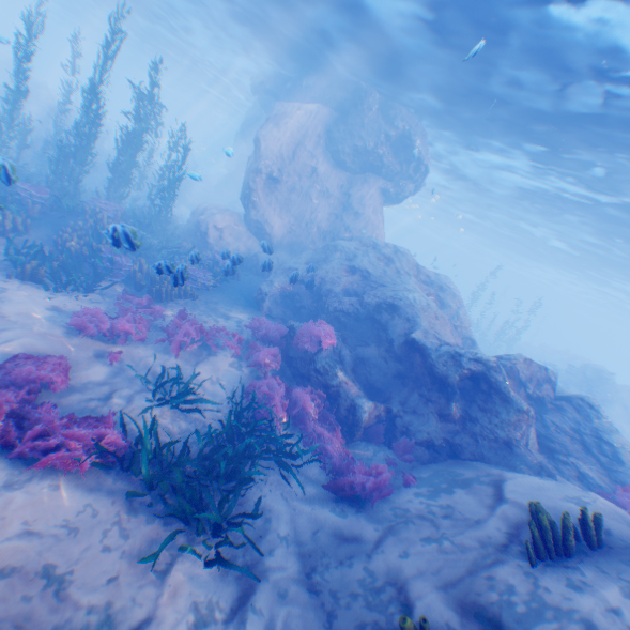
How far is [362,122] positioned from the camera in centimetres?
1906

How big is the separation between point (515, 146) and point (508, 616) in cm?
1950

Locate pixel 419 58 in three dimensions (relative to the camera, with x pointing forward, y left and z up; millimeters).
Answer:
(13906, -4375, 10702)

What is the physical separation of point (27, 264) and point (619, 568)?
46.2ft

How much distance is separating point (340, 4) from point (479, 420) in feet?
51.7

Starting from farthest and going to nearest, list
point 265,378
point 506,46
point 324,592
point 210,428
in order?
point 506,46, point 265,378, point 210,428, point 324,592

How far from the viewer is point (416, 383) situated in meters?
9.99

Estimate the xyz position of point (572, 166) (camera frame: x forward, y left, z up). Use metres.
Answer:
(16.33, -12.57, 7.26)

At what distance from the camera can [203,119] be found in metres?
76.0

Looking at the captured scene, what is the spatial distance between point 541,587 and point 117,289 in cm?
1279

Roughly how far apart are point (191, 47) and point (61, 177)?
70.6ft

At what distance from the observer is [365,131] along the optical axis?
19.0 m

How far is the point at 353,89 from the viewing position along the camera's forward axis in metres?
19.3

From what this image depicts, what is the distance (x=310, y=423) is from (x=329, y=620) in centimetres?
425

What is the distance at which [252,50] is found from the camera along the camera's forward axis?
72.6 feet

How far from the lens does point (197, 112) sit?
7027 cm

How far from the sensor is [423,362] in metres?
9.78

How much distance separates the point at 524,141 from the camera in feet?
53.5

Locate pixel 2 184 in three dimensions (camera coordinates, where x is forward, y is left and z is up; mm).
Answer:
(12054, 10981, 4609)

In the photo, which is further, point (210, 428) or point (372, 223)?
point (372, 223)

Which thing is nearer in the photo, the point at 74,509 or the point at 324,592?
the point at 74,509

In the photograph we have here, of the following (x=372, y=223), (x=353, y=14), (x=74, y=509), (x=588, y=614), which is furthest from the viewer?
(x=372, y=223)

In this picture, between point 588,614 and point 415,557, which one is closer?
point 588,614
